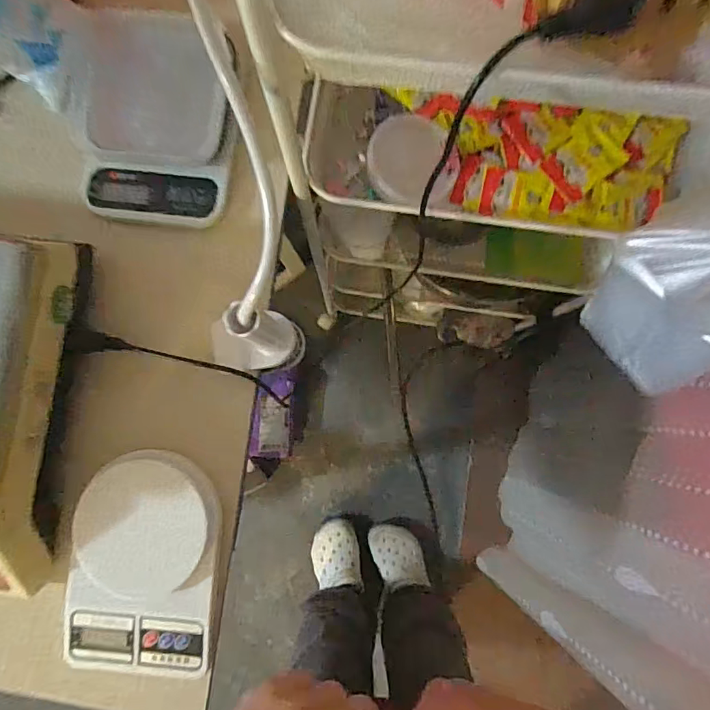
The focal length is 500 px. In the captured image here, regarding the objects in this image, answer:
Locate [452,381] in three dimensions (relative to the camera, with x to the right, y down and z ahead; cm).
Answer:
(23.5, 6.5, 122.6)

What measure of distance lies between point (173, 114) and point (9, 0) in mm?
174

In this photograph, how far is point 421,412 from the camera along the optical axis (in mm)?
1244

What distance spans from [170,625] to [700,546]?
59.5 centimetres

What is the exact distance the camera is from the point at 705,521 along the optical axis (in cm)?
61.6

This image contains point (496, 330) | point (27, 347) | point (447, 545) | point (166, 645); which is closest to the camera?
point (27, 347)

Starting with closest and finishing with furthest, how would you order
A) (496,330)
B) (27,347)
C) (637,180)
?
(27,347) → (637,180) → (496,330)

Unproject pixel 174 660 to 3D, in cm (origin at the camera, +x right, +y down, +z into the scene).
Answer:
(-16.3, 27.4, 44.1)

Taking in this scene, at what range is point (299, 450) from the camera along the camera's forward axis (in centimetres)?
121.3

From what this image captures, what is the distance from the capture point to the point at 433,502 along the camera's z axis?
47.97 inches

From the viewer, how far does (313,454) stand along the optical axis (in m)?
1.223

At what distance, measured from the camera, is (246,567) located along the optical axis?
1143 mm

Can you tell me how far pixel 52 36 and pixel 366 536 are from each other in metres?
1.073

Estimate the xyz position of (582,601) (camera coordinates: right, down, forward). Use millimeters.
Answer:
(360, 393, 823)

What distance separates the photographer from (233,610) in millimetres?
1113

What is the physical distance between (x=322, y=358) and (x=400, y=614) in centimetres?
60.3

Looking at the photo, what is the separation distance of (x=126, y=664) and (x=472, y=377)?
0.935 metres

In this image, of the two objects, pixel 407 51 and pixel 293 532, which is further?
pixel 293 532

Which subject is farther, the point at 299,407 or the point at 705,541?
the point at 299,407

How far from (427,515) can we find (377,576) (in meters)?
0.183

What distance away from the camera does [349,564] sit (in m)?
1.151

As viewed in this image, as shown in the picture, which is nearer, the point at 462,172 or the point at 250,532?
the point at 462,172

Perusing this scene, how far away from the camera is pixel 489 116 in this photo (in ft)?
1.755
